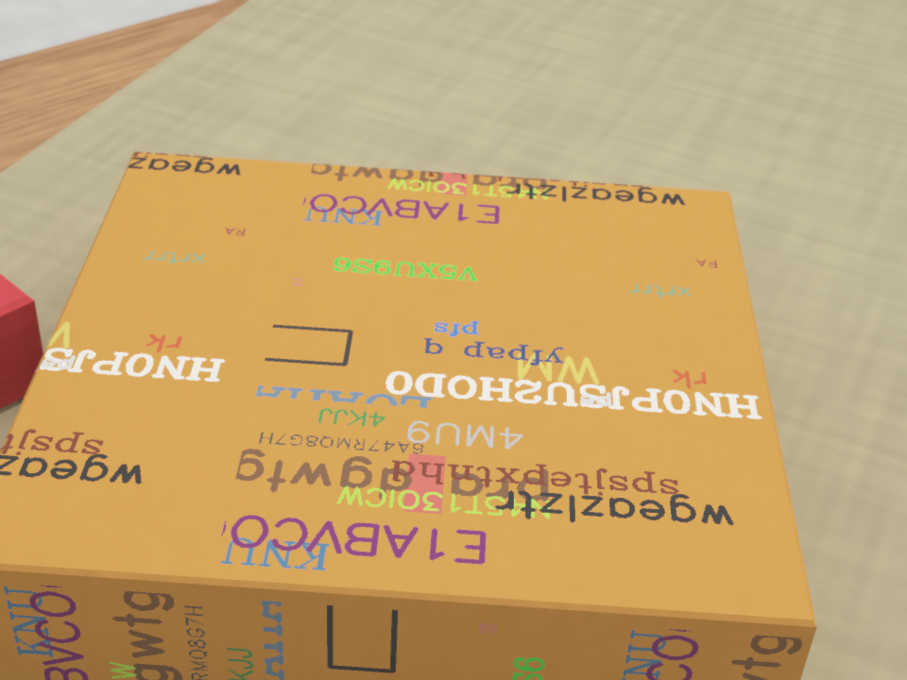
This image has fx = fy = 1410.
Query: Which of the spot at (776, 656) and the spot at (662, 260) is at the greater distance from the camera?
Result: the spot at (662, 260)
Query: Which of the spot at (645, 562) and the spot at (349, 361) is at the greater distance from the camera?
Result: the spot at (349, 361)
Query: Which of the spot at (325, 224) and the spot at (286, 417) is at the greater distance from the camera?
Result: the spot at (325, 224)
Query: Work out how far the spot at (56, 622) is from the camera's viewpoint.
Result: 24.3 centimeters
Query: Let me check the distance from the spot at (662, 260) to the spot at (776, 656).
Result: 10.5 centimeters
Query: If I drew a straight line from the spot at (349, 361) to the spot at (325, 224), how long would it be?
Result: 5.0 centimeters
